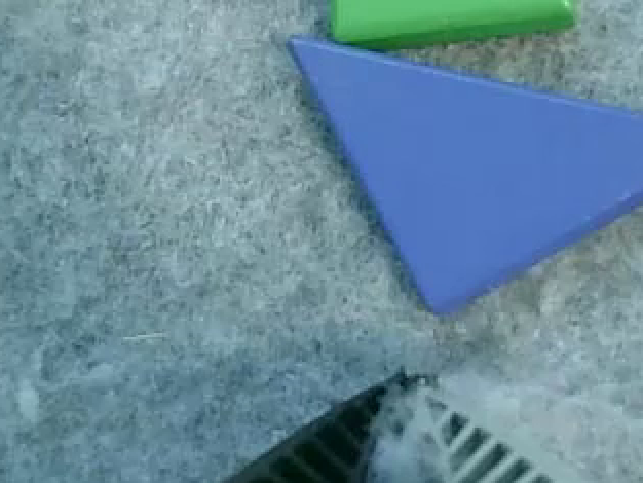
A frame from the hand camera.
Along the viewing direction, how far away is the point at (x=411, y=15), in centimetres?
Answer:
13.1 cm
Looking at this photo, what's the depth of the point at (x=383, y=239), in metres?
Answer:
0.137 m
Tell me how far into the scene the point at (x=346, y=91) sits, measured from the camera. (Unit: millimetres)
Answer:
133 mm
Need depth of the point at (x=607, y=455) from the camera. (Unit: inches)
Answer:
4.9 in
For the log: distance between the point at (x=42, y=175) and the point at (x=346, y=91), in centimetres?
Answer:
5.4 cm
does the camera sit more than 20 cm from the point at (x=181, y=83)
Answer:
no
